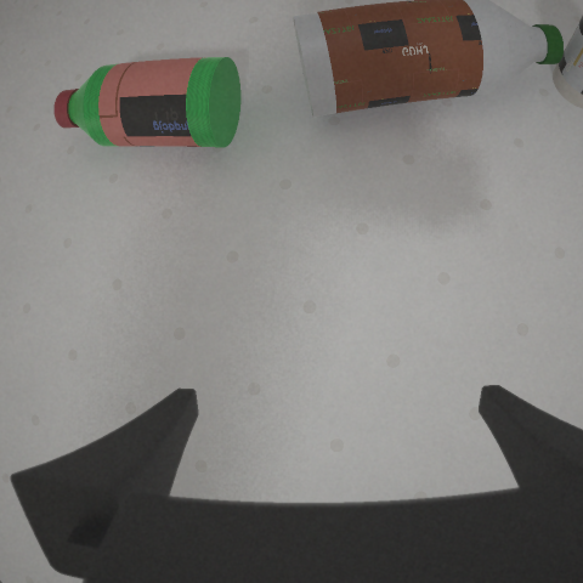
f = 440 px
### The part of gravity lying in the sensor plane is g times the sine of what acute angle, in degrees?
15°

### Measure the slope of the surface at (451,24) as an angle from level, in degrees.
17°

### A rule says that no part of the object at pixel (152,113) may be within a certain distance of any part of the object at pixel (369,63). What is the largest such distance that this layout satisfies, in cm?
4.4 cm

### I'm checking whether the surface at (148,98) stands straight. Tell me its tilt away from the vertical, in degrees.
59°

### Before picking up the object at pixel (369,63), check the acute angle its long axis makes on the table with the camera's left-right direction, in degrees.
9°

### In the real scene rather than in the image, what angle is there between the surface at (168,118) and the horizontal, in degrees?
55°

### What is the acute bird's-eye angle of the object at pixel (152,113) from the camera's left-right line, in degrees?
9°

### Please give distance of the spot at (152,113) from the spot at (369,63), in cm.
13.5 cm

